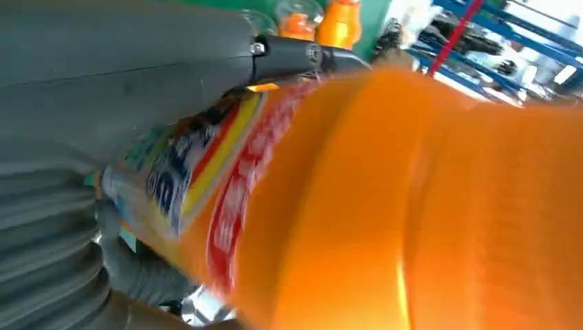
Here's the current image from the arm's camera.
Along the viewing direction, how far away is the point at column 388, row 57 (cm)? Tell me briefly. The camera is 84.4 centimetres from the point at column 388, row 57.
